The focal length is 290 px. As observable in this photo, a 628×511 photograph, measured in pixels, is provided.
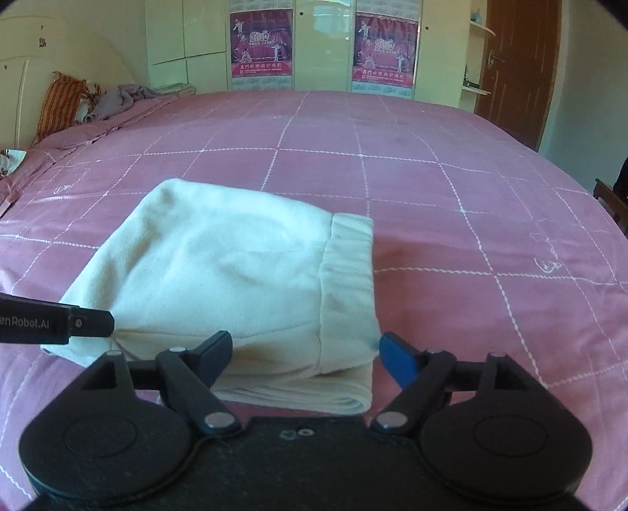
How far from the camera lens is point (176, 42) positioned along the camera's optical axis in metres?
1.34

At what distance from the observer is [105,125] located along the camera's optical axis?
0.79 m

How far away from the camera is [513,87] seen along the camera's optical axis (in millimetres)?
1676

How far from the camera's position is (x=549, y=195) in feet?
1.46

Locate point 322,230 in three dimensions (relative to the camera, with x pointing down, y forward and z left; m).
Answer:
(-0.031, 0.244, -0.011)

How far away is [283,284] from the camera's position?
8.17 inches

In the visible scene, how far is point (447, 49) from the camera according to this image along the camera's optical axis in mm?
1301

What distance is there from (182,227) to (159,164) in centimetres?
33.0

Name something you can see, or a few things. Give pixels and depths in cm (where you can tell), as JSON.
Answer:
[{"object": "grey crumpled cloth", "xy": [122, 98], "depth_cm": 95.5}, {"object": "brown door", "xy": [514, 67], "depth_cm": 154.0}, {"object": "pants", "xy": [220, 267], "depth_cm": 22.6}, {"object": "pink grid-patterned bed cover", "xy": [451, 204], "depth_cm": 39.4}, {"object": "stacked layers", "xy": [314, 393], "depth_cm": 15.6}, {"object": "orange striped pillow", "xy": [59, 102]}]

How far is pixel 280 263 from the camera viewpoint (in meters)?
0.23

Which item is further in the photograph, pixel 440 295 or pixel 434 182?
pixel 434 182

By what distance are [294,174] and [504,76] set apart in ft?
8.19

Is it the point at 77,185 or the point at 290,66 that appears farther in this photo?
the point at 290,66

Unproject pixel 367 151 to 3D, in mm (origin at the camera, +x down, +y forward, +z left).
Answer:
(-225, 529, -115)

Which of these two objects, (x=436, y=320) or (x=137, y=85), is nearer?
(x=436, y=320)

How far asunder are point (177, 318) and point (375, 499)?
0.19m

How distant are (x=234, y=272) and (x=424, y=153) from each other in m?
0.50

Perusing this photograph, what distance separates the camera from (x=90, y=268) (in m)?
0.22
